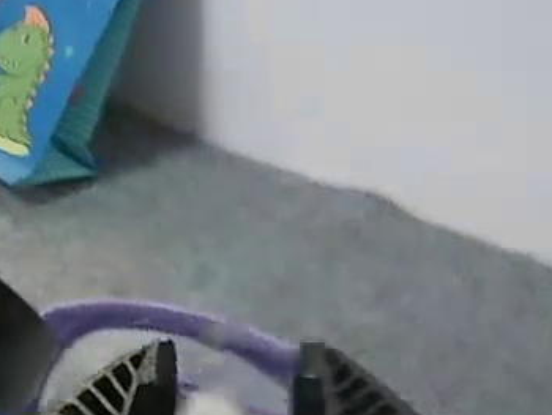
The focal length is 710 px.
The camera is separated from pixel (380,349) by 38 centimeters.
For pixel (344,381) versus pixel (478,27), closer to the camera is pixel (344,381).
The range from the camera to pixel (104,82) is 51 centimeters.
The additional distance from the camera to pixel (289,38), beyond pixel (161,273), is 8 centimeters.
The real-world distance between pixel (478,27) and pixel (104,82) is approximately 26 centimeters.
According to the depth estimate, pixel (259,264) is 44 centimeters from the camera.
